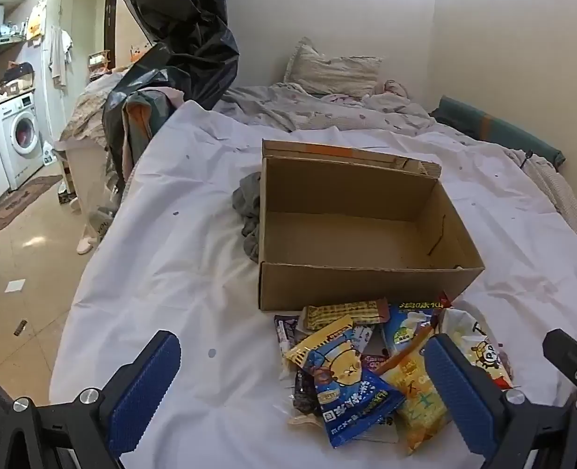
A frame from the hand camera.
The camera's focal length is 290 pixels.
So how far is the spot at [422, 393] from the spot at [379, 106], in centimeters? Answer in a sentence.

A straight line from the spot at [422, 393] to the spot at [379, 106] would be 134 cm long.

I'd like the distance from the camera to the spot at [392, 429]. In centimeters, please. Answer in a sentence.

The distance from the camera to the spot at [392, 429] is 21 cm.

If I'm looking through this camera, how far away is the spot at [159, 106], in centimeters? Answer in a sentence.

The spot at [159, 106] has a depth from the camera of 56 cm.

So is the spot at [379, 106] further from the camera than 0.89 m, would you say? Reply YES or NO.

YES

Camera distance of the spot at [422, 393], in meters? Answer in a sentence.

In this image, the depth of the spot at [422, 393] is roughly 0.19 m.

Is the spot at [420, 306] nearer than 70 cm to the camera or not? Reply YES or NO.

YES

